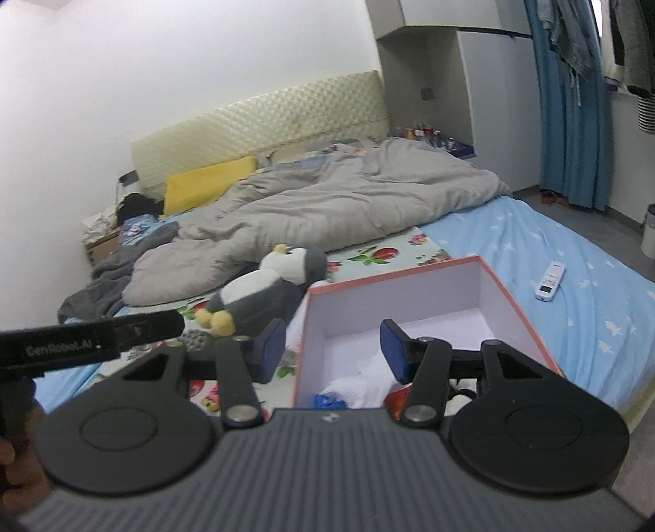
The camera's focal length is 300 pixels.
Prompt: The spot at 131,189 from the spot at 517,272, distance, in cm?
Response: roughly 237.0 cm

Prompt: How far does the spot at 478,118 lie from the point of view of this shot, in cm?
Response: It's about 169.1 cm away.

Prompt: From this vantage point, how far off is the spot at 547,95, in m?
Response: I'd estimate 1.625 m.

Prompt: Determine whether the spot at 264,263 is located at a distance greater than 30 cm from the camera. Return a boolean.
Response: true

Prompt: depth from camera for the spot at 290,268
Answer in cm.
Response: 64.5 cm from the camera.

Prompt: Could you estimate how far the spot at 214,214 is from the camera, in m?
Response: That's 1.144 m.

